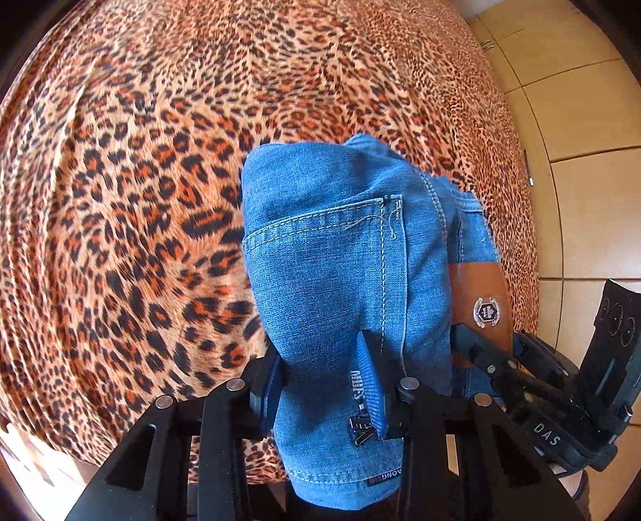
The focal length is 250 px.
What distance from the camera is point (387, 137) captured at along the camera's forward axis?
0.199 metres

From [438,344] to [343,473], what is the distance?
8.7 centimetres

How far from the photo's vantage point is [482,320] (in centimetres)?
14.8

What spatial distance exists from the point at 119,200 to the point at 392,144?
0.734 feet

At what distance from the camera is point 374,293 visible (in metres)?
0.115

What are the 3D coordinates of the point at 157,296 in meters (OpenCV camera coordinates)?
(-0.098, 0.015, 0.123)

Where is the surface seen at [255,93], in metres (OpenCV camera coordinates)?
(-0.052, -0.135, 0.150)

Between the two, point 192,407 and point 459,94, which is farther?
point 459,94

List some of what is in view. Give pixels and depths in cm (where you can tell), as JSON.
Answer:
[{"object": "folded blue denim pants", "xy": [332, 261], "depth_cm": 11.0}, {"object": "leopard-print bed", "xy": [140, 180]}]

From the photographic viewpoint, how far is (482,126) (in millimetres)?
295

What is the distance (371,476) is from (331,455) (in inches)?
1.13

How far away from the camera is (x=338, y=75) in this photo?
0.182 m

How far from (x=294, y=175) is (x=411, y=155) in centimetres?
15.5

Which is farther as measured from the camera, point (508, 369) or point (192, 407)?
point (508, 369)

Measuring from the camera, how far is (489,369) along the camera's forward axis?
121mm

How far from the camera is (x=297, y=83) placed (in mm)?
165

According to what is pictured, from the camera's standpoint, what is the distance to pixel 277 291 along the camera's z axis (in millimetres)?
106

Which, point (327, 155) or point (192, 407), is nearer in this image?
point (192, 407)
